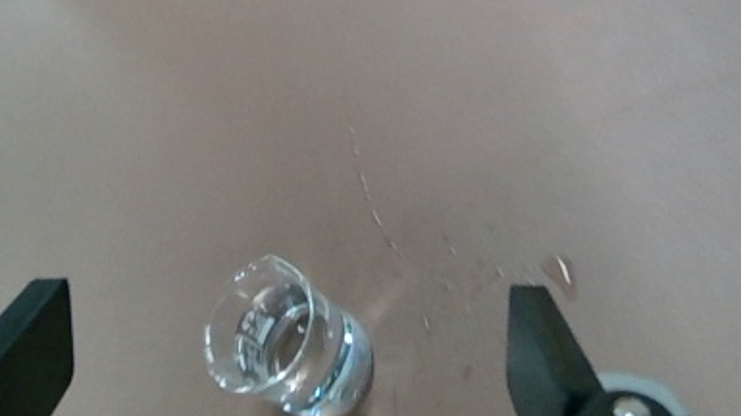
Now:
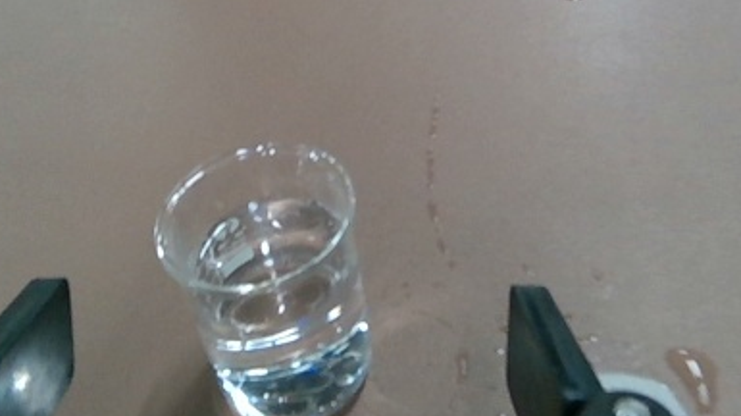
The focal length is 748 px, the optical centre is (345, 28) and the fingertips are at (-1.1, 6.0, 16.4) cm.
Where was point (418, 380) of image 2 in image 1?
[404, 347]
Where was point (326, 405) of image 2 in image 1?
[357, 388]
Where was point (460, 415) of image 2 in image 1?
[435, 358]
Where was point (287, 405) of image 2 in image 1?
[335, 401]
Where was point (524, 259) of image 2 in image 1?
[444, 232]
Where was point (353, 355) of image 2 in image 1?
[360, 352]
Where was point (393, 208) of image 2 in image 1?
[348, 226]
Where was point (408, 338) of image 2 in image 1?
[389, 321]
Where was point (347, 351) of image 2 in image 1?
[355, 352]
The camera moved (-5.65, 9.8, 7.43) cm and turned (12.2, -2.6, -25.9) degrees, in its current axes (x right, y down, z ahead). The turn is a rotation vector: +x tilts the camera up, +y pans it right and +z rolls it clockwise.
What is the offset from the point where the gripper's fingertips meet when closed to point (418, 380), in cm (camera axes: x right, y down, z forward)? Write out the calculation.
In image 1: (404, 347)
Lens distortion: small
With the camera's turn undone = (404, 347) rotated by (-12.2, 2.6, 25.9) degrees = (244, 553)
Parallax in x = 244 - 418 = -174 px
Pixels from centre = 244 - 345 = -101 px
Depth = (focal length * move right - pixels from centre * move ahead) / parallax = (748 * (-5.65) - (-101) * 7.43) / (-174) = (-4226.2 - (-750.43)) / (-174) = -3475.77 / (-174) = 20.0 cm
Right of the camera = (x - centre x) * depth / focal length = (418 - 345) * 20.0 / 748 = 2.0 cm
Down from the camera = (y - centre y) * depth / focal length = (380 - 28) * 20.0 / 748 = 9.4 cm
Offset = (right, down, depth) - fingertips = (2.0, 9.4, 20.0) - (-1.1, 6.0, 16.4) = (3.1, 3.4, 3.6) cm
Between the fingers? no
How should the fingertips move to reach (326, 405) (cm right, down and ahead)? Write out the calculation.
In image 1: (357, 388)
Lens distortion: small
With the camera's turn undone = (357, 388) rotated by (-12.2, 2.6, 25.9) degrees = (175, 574)
Parallax in y = 574 - 405 = 169 px
Pixels from centre = 574 - 28 = 546 px
Depth = (focal length * move down - pixels from centre * move ahead) / parallax = (748 * 9.8 - 546 * 7.43) / 169 = (7330.4 - 4056.78) / 169 = 3273.62 / 169 = 19.4 cm
Right of the camera = (x - centre x) * depth / focal length = (326 - 345) * 19.4 / 748 = -0.5 cm
Down from the camera = (y - centre y) * depth / focal length = (405 - 28) * 19.4 / 748 = 9.8 cm
Offset = (right, down, depth) - fingertips = (-0.5, 9.8, 19.4) - (-1.1, 6.0, 16.4) = (0.6, 3.8, 3.0) cm
Between the fingers? no
